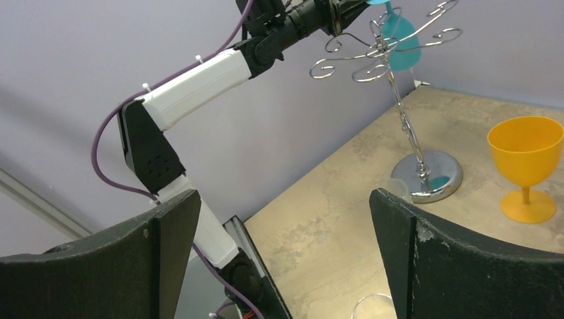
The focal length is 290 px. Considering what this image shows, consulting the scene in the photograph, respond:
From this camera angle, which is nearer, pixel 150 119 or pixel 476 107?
pixel 150 119

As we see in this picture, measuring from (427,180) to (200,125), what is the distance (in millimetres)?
553

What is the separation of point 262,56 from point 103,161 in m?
0.47

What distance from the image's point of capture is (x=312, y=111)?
85.4 cm

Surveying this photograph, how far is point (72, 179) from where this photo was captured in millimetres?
668

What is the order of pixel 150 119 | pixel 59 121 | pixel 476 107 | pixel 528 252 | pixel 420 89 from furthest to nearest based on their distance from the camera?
1. pixel 420 89
2. pixel 476 107
3. pixel 59 121
4. pixel 150 119
5. pixel 528 252

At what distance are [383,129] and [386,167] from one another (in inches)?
6.59

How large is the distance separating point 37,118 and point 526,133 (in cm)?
90.7

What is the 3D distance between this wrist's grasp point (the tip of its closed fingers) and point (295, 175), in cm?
76.4

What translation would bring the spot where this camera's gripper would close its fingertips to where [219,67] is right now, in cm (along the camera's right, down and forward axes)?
(-10.5, -16.7, 30.3)

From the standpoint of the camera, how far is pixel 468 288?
0.07 m

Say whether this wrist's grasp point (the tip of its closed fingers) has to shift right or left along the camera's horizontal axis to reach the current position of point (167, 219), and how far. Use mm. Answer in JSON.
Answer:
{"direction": "left", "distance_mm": 44}

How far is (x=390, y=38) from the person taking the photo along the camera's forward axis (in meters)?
0.49

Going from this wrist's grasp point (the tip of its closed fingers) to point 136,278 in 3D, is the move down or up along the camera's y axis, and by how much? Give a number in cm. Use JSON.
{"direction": "down", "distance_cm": 1.9}

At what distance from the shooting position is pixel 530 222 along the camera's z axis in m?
0.47

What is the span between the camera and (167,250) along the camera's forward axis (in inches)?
4.27

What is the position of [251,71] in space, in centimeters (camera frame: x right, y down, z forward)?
(-6.0, -15.7, 48.8)

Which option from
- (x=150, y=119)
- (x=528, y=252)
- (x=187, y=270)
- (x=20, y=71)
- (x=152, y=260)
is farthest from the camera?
(x=187, y=270)

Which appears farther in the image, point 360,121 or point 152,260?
point 360,121

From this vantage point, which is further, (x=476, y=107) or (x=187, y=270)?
(x=187, y=270)

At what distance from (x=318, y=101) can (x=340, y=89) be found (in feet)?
0.26

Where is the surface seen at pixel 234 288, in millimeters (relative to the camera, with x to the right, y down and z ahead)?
(-99, 233, 541)

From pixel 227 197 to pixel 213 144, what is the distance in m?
0.17

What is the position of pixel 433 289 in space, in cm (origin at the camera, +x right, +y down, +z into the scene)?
(4.4, 3.8, 8.6)

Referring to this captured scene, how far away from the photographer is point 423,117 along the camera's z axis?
799 millimetres

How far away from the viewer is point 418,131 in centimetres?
77.1

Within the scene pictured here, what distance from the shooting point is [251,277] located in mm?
567
